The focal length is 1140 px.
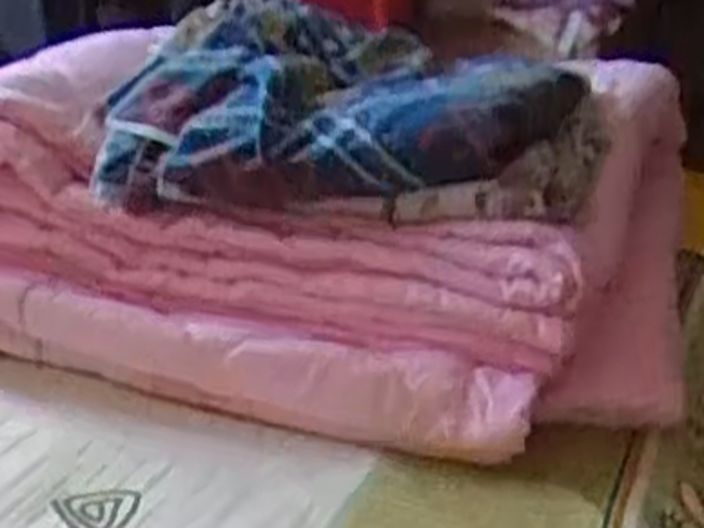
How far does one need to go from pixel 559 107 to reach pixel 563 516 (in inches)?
10.88

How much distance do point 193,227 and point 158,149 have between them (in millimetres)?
54

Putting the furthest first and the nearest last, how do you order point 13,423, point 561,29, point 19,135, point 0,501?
point 561,29
point 19,135
point 13,423
point 0,501

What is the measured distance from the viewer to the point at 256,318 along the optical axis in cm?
73.4

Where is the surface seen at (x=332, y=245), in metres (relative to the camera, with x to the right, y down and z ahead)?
(-0.012, -0.011, 0.713)

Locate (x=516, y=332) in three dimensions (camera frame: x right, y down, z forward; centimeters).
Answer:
(9.6, 4.0, 66.9)

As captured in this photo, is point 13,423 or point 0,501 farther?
point 13,423

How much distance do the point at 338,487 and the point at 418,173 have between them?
19.2 centimetres

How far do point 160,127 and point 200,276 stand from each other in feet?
0.325

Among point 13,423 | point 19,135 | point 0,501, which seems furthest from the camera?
point 19,135

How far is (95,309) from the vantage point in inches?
28.74

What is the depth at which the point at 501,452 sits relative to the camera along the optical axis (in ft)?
2.180

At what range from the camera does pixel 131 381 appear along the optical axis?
0.742 m

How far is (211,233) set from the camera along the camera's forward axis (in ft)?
2.416

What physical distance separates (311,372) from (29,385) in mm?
201

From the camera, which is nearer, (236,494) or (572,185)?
(236,494)

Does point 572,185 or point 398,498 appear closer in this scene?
point 398,498

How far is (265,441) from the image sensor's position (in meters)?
0.696

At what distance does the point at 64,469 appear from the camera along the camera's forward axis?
652 mm

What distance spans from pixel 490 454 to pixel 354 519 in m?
0.092

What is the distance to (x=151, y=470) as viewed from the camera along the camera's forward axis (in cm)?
65.6

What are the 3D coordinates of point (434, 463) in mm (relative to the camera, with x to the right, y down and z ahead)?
(48, 116, 664)

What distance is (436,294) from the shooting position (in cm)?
69.2
